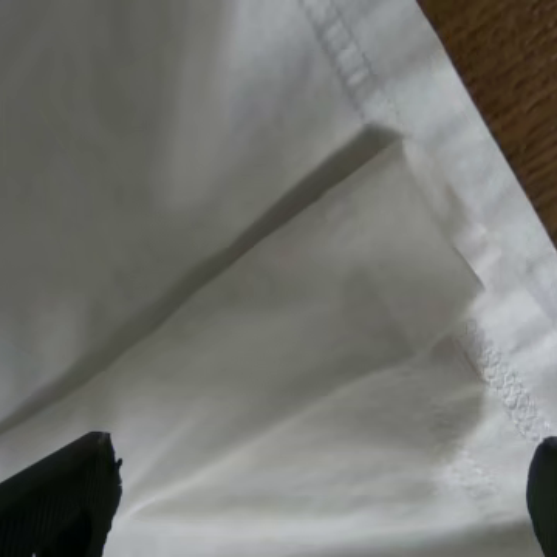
Q1. In the gripper's camera frame: up or down to point at the white cloth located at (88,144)?
A1. Up.

Q2. How far apart sideways are the gripper tips and the white cloth, and in what direction?
A2. Left by 65 mm.

Q3. Distance of the white cloth from the lens?
A3. 138 mm.

